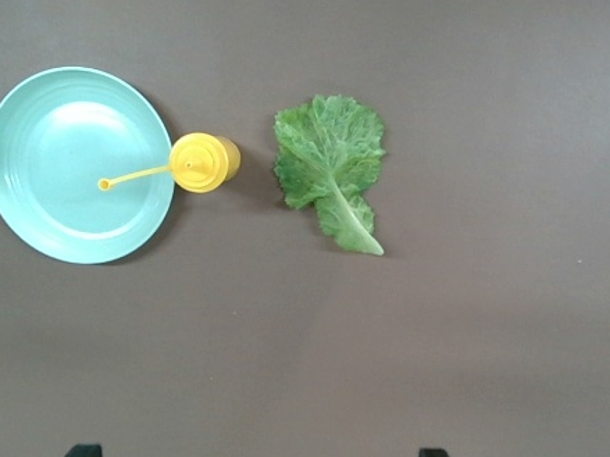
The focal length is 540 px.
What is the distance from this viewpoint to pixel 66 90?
0.56 meters

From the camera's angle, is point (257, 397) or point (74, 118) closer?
point (74, 118)

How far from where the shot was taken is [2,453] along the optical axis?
62.1 centimetres

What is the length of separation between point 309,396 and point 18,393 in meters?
0.34

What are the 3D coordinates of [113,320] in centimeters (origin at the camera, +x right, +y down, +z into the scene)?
(-21.6, 10.4, 59.7)

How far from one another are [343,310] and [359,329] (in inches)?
1.11

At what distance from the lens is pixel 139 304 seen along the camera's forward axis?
59.4cm

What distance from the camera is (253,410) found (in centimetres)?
60.7

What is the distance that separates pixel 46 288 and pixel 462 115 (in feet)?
1.60

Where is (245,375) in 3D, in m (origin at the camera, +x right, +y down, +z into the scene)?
(-0.068, 0.168, 0.602)

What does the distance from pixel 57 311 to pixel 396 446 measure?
0.42 metres

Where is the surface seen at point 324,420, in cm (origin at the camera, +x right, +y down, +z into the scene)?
(2.3, 22.2, 60.7)

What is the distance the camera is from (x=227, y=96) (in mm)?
565

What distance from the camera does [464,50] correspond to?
0.55 meters

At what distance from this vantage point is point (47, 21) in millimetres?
559

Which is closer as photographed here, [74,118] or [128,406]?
[74,118]

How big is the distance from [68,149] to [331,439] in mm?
433

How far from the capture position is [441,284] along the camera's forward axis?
585 mm

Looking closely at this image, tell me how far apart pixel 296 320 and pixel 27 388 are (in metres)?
0.33

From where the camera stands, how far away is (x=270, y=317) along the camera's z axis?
59.3 centimetres
